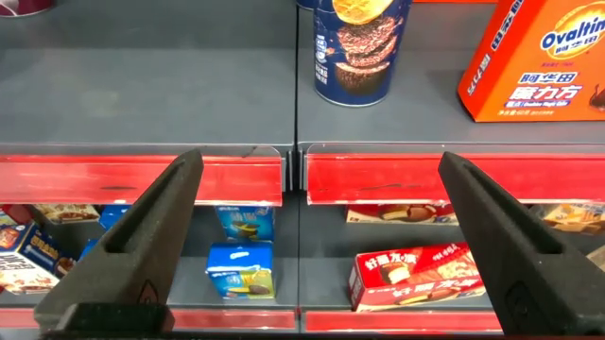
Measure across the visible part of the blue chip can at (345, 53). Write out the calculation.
Real size ≈ 6.0 cm
Opposite edges: (315, 53), (396, 53)
Size in the image = 396 - 315 = 81 px
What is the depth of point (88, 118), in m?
0.251
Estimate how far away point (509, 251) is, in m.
0.083
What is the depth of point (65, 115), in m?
0.253
